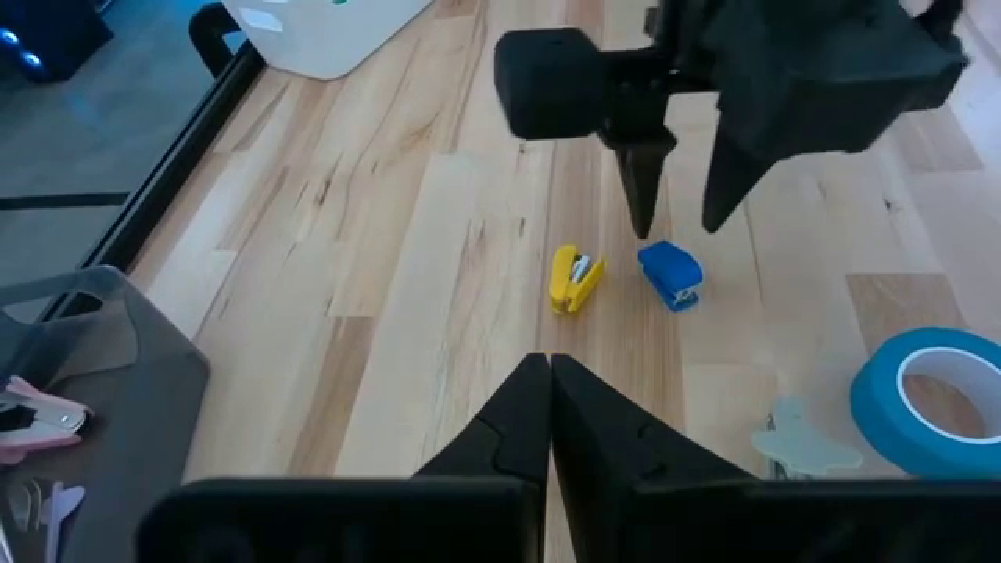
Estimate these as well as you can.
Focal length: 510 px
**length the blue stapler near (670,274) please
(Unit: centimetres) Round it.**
4 cm

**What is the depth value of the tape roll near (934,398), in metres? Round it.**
0.23 m

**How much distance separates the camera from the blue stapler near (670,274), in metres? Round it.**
0.27 m

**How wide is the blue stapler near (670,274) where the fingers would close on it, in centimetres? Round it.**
3 cm

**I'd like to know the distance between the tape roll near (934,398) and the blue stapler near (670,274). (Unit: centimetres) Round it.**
13 cm

